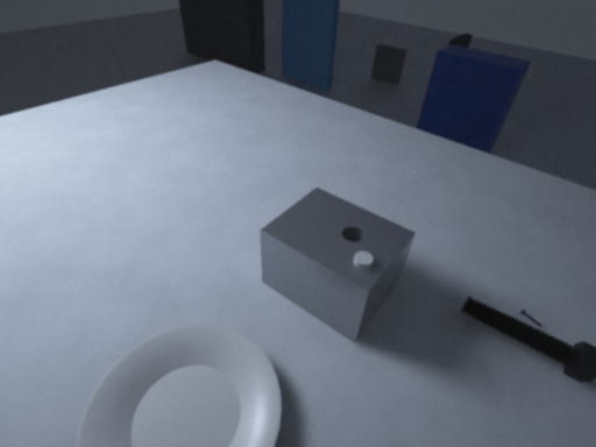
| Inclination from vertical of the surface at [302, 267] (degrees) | 0 deg |
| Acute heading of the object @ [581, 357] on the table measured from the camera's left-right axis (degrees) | 36 deg |
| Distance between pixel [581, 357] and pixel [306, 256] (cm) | 25 cm |
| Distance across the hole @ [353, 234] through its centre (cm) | 2 cm |
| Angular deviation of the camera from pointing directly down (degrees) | 49 deg |
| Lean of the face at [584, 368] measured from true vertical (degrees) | 30 deg |
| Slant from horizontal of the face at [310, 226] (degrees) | 0 deg |
